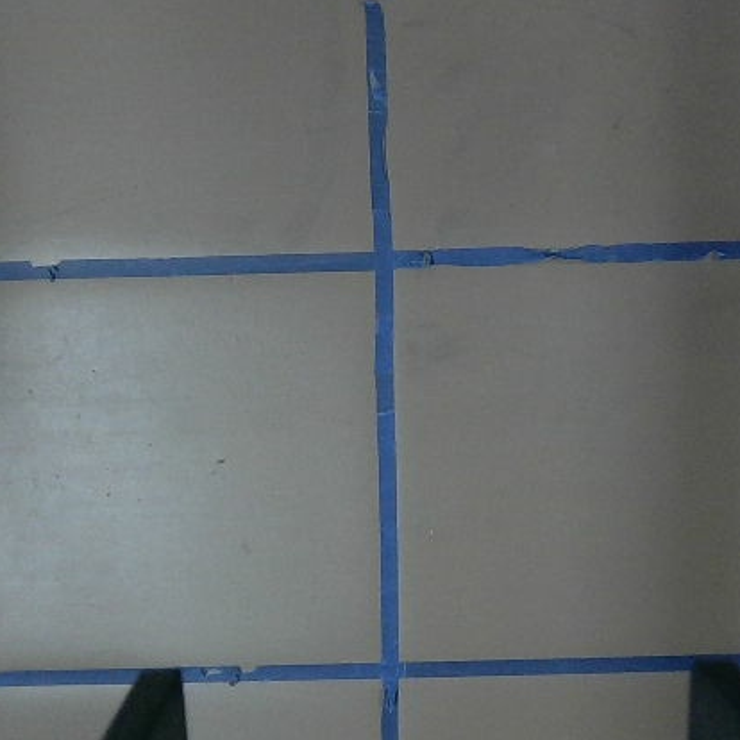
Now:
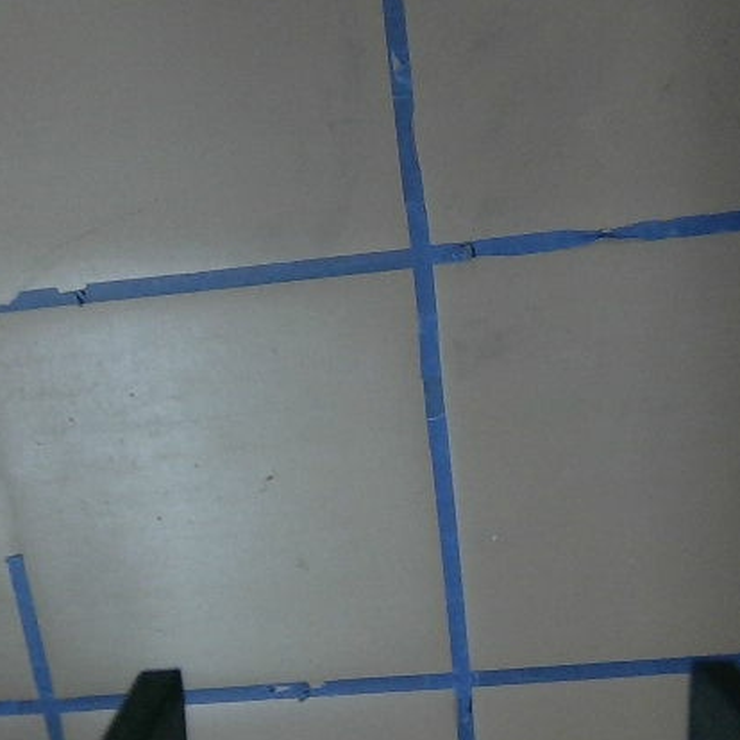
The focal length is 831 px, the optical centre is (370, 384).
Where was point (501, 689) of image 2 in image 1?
[427, 681]
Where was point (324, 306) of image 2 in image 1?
[288, 299]
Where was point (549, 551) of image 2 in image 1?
[481, 548]
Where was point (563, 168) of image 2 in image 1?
[519, 191]
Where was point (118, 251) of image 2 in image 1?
[95, 231]
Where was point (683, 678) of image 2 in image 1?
[598, 678]
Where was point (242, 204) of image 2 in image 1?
[218, 197]
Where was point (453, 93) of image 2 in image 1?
[424, 113]
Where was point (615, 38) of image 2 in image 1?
[573, 78]
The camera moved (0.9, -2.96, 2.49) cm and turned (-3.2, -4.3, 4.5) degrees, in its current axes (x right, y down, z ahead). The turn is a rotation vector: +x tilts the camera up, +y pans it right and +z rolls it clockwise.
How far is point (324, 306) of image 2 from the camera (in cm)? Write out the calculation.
In image 1: (288, 299)
Lens distortion: small
Corrected for the turn = (288, 299) rotated by (3.2, 4.3, -4.5) degrees = (342, 257)
Shift in y = 257 − 306 = -49 px
Pixels from centre = 257 − 384 = -127 px
Depth = (focal length × move down − pixels from centre × move ahead) ÷ shift = (831 × (-2.96) − (-127) × 2.49) ÷ (-49) = (-2459.76 − (-316.23)) ÷ (-49) = -2143.53 ÷ (-49) = 43.7 cm
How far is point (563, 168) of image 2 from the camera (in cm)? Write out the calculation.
In image 1: (519, 191)
Lens distortion: small
Corrected for the turn = (519, 191) rotated by (3.2, 4.3, -4.5) degrees = (569, 124)
Shift in y = 124 − 168 = -44 px
Pixels from centre = 124 − 384 = -260 px
Depth = (focal length × move down − pixels from centre × move ahead) ÷ shift = (831 × (-2.96) − (-260) × 2.49) ÷ (-44) = (-2459.76 − (-647.4)) ÷ (-44) = -1812.36 ÷ (-44) = 41.2 cm
